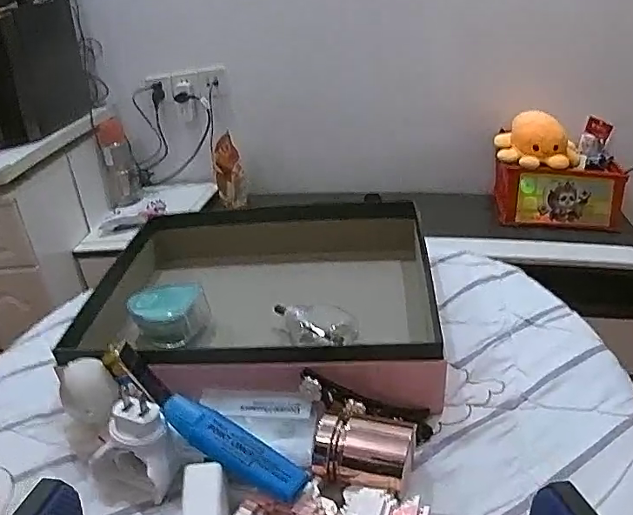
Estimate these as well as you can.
range to the spot at pixel <94, 127>: 142.5 cm
range to the spot at pixel <232, 428>: 30.0 cm
range to the spot at pixel <567, 448>: 30.7 cm
range to the spot at pixel <404, 83>: 138.3 cm
range to the spot at pixel <435, 163>: 146.9 cm
range to the spot at pixel <628, 465>: 28.6 cm
the spot at pixel <259, 275> z distance from camera: 53.2 cm
